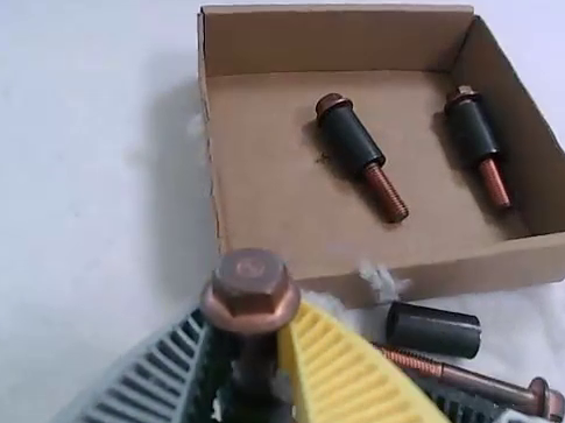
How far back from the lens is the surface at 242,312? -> Around 111 millimetres.
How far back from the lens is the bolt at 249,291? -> Around 109 millimetres.
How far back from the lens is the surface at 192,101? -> Around 288 millimetres.
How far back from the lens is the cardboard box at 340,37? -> Around 290 millimetres.
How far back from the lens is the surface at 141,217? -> Around 241 millimetres.
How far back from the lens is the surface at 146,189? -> Around 250 millimetres.
